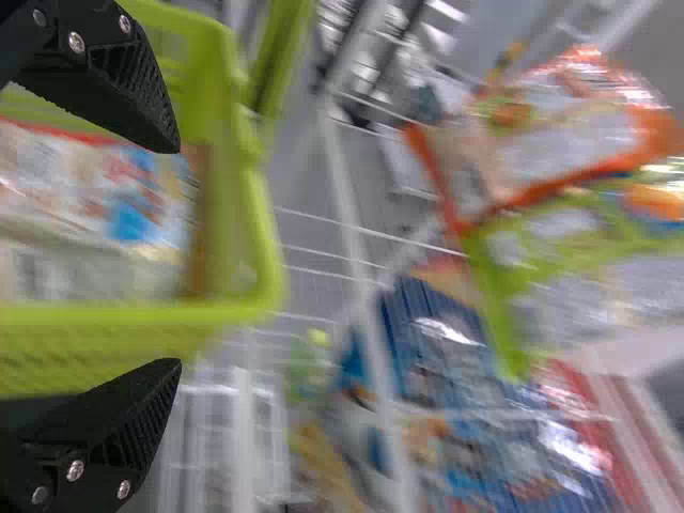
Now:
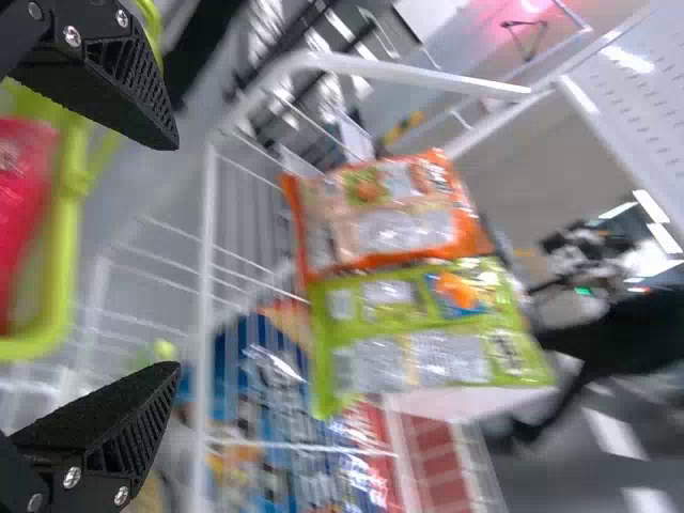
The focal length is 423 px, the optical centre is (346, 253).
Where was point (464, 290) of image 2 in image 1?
[666, 198]
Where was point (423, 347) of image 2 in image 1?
[627, 278]
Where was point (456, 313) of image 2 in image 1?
[664, 228]
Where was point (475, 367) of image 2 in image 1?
out of view
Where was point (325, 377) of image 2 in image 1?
[506, 334]
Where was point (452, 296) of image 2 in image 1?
[652, 210]
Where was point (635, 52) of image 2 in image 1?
out of view
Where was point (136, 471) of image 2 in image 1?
on the gripper
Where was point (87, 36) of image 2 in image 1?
on the gripper
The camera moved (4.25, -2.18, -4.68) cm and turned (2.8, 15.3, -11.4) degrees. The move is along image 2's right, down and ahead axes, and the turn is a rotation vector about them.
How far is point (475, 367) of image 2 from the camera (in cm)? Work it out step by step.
Match in image 1: out of view, so can't triangulate
Depth by eye ≈ 40.2 cm
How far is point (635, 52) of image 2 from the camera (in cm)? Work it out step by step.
Match in image 1: out of view, so can't triangulate
Depth by eye ≈ 45.5 cm
